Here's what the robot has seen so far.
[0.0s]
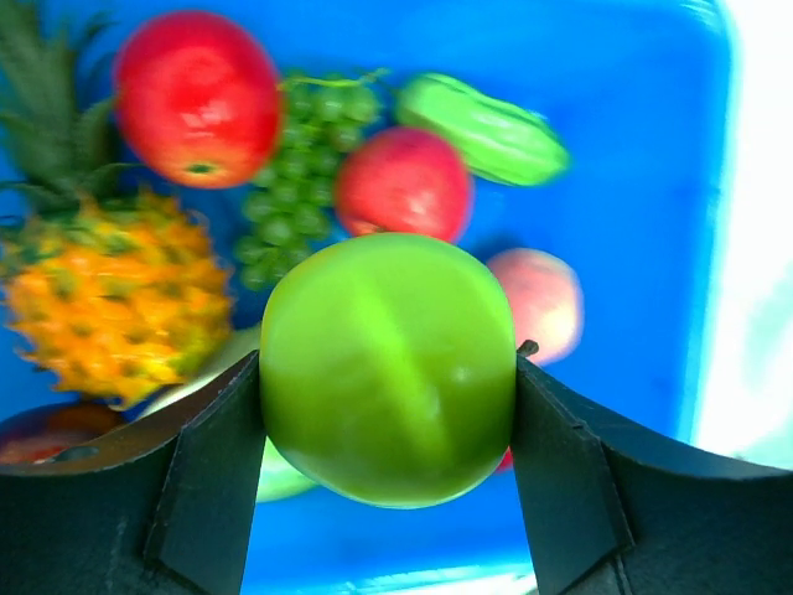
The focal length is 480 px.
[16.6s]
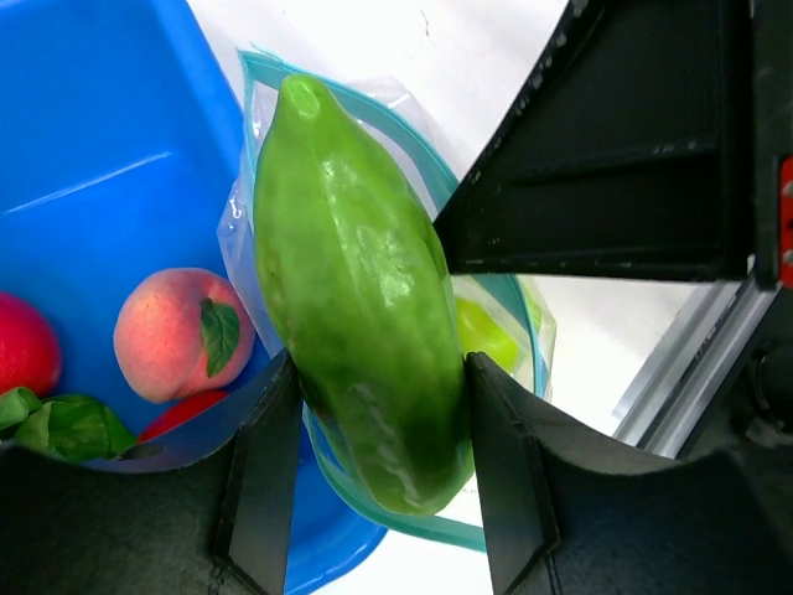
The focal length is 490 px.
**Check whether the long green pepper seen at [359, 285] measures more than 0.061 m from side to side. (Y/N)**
N.

